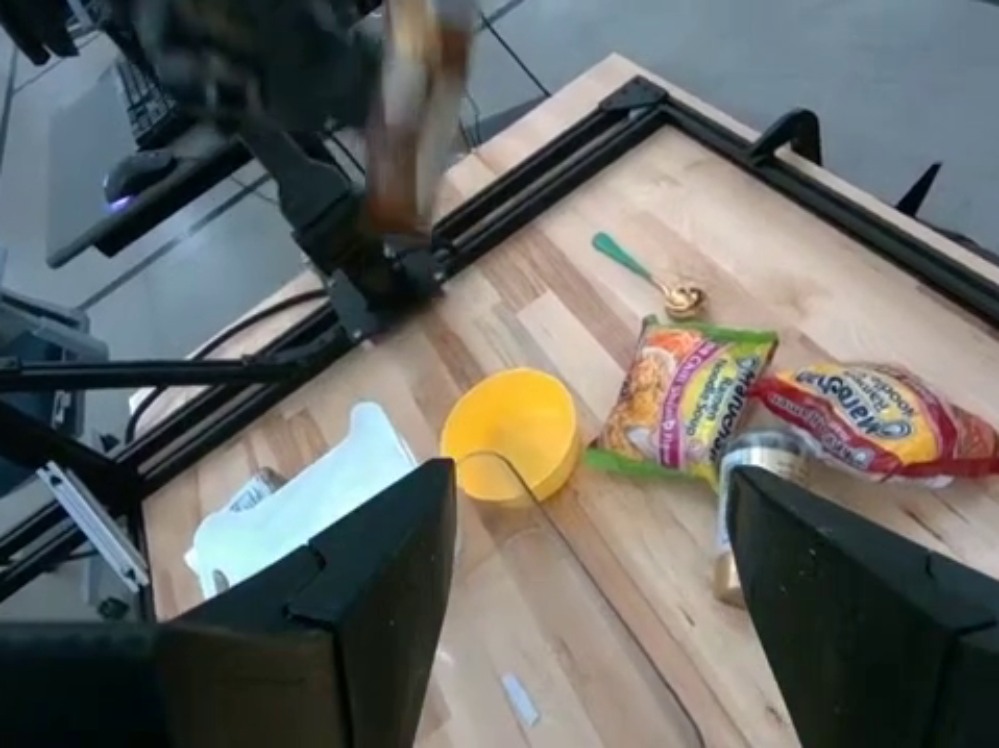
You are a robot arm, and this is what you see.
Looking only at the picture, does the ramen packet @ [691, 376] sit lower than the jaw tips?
no
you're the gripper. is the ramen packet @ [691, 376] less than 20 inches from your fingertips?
yes
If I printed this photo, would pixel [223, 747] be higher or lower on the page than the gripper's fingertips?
lower
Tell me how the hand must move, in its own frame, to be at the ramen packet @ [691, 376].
right 4.4 inches; down 5.0 inches; forward 15.4 inches
